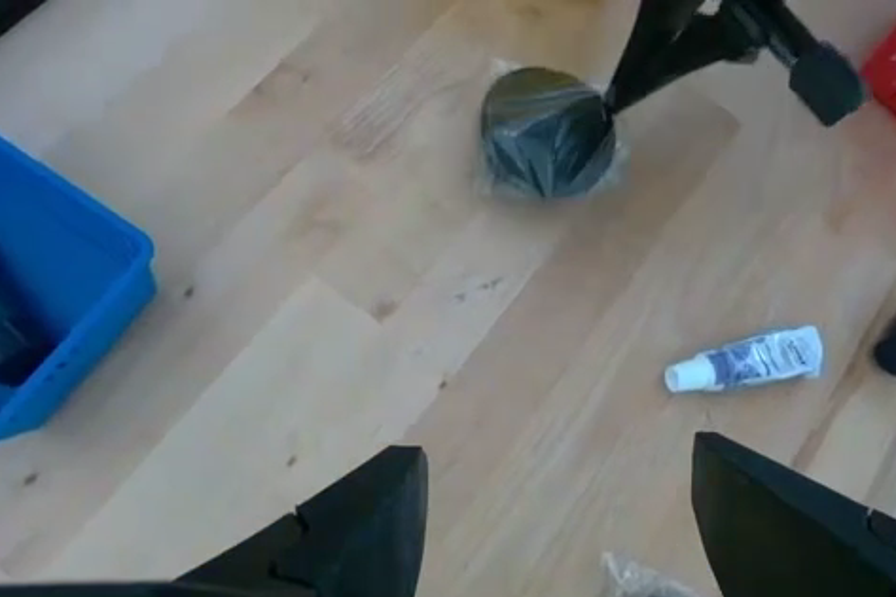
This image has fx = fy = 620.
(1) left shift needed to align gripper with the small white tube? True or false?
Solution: false
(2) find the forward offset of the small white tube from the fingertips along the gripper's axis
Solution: around 23.0 centimetres
